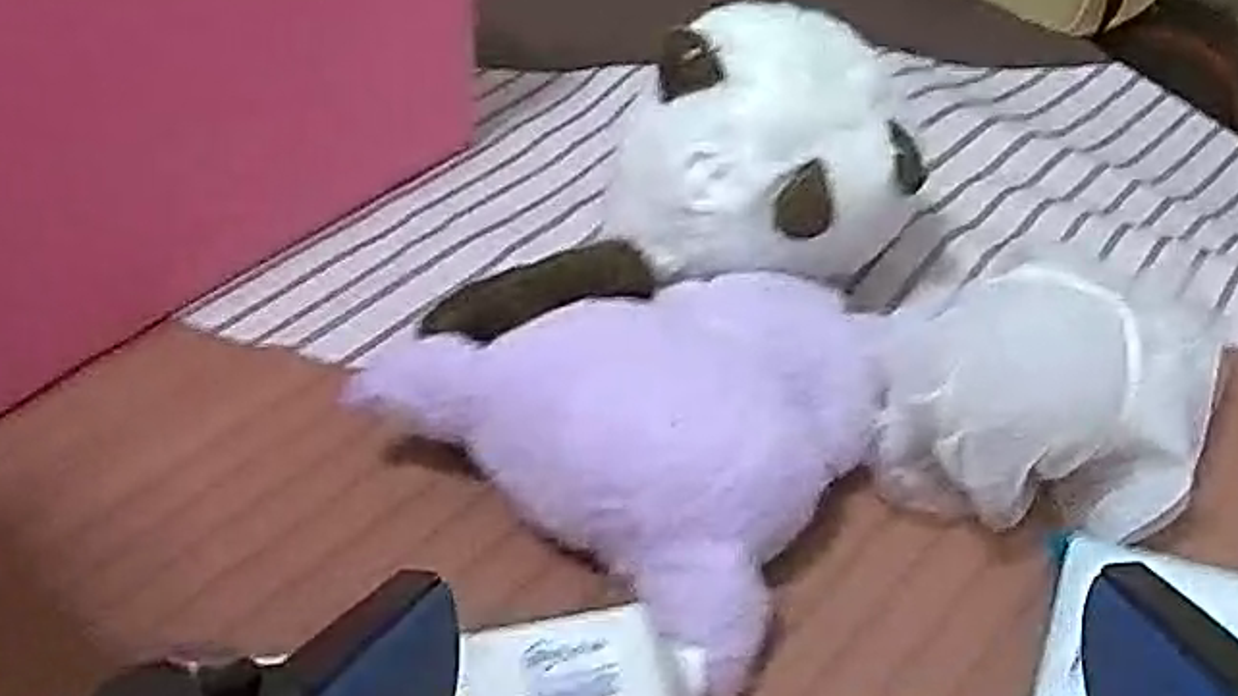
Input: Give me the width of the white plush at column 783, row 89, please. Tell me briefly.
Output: Somewhere near 7.2 centimetres.
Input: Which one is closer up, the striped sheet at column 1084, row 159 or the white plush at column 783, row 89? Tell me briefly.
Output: the white plush
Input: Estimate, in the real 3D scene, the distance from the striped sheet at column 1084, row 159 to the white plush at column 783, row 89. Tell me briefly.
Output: Looks like 16.7 centimetres.
